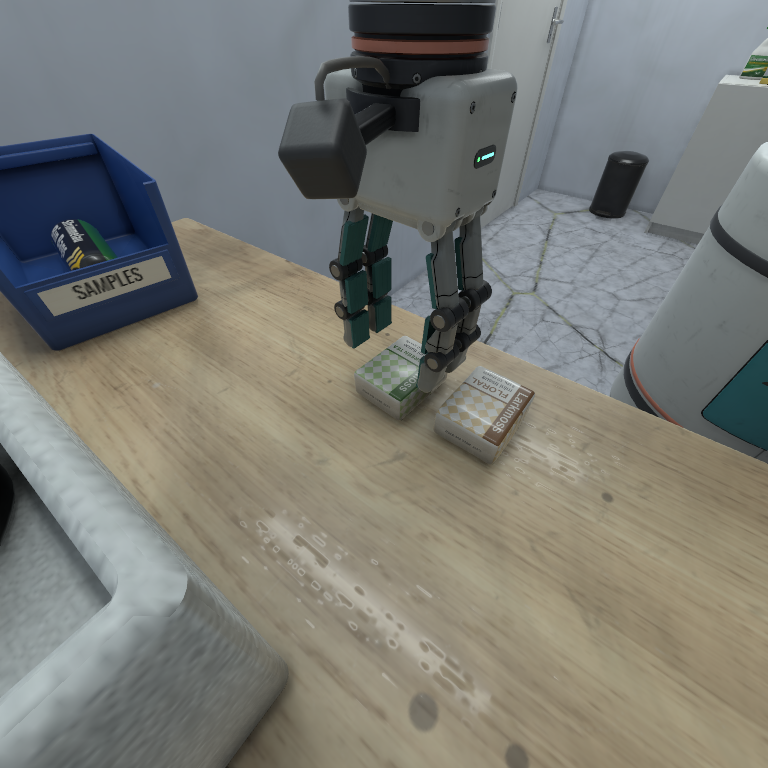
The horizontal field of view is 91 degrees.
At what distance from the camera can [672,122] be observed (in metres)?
2.442

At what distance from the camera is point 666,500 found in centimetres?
25.4

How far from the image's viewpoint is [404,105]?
0.527 ft

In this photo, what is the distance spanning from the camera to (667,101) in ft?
7.879

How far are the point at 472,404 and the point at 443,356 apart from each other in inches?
2.25

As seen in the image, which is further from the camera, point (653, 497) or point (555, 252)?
point (555, 252)

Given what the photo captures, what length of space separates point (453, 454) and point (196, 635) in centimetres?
20.9

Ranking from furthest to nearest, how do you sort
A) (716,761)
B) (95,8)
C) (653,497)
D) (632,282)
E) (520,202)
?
1. (520,202)
2. (632,282)
3. (95,8)
4. (653,497)
5. (716,761)

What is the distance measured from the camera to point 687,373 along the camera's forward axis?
429 mm

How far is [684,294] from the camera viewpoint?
1.426 ft

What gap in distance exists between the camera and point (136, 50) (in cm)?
76.2

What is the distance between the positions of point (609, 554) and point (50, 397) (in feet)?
1.454

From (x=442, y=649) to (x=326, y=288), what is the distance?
1.205ft

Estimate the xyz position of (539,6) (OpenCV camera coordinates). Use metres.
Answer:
(0.801, -1.944, 1.927)

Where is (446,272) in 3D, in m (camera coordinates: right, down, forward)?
(0.035, -0.062, 0.208)

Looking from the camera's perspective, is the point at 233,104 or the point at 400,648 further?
the point at 233,104

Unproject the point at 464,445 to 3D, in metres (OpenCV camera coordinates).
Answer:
(0.060, 0.046, 0.277)

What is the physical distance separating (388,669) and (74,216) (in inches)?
24.46

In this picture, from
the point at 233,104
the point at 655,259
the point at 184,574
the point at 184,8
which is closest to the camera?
the point at 184,574

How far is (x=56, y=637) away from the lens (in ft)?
0.614

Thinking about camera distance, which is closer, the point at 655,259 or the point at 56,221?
the point at 56,221

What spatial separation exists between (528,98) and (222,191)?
2193 mm

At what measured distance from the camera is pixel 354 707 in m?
0.179
